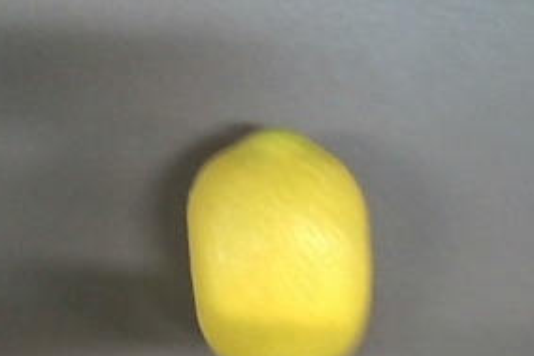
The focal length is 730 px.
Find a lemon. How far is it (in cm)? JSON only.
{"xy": [280, 257], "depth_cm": 20.6}
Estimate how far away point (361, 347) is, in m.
0.272
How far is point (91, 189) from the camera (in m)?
0.256
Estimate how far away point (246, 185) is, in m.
0.209
